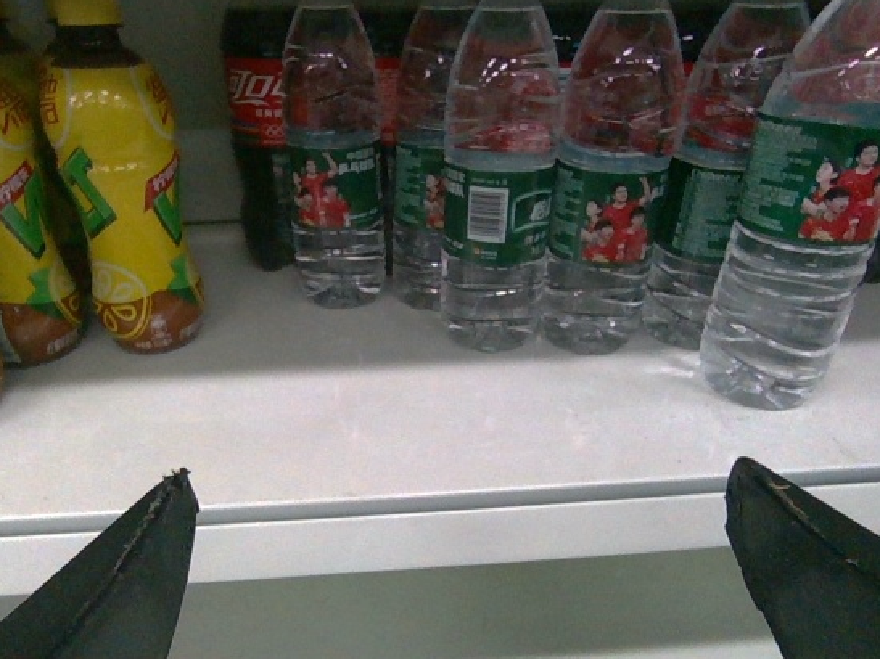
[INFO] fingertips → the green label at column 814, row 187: 27.4 centimetres
